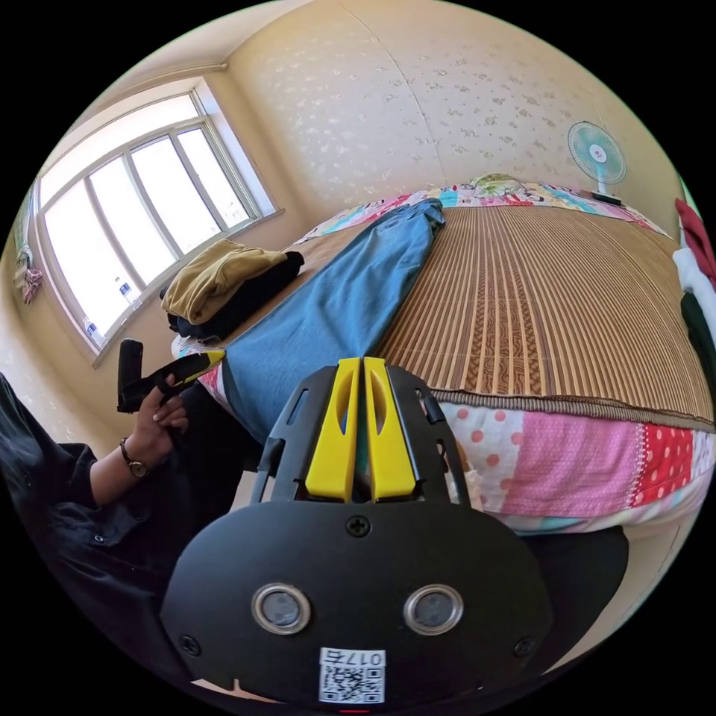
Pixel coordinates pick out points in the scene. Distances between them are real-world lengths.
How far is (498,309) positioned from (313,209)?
209.3 centimetres

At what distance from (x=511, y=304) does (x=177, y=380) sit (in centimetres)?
45.2

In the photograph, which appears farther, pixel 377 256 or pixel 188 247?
pixel 188 247

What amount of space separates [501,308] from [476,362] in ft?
0.30

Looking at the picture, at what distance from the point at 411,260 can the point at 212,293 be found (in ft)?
1.39

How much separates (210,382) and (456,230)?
67.7cm

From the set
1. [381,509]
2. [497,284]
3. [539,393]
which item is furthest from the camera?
[497,284]

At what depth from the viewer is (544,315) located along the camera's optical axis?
0.542 feet

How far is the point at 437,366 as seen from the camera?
0.604ft

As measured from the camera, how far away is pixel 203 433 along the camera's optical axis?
35.4 cm

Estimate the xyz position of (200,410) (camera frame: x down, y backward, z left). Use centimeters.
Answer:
(9.7, -37.7, 34.8)

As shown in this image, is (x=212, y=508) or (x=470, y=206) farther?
(x=470, y=206)

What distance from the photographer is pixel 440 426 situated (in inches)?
3.03

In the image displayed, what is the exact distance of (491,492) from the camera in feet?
0.37

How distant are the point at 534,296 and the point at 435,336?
5.56 inches

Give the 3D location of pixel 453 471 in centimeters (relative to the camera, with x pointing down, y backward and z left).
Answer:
(3.6, -6.2, -3.3)

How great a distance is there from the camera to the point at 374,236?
20.96 inches

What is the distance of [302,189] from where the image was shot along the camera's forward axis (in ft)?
4.85

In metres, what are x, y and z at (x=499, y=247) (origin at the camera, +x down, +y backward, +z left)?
(-0.225, -0.307, -0.268)

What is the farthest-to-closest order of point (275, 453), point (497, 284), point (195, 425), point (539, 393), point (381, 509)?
point (195, 425), point (497, 284), point (539, 393), point (275, 453), point (381, 509)

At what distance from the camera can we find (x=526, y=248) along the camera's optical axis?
10.78 inches

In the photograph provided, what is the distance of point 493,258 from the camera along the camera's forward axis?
287 mm

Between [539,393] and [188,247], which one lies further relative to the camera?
[188,247]
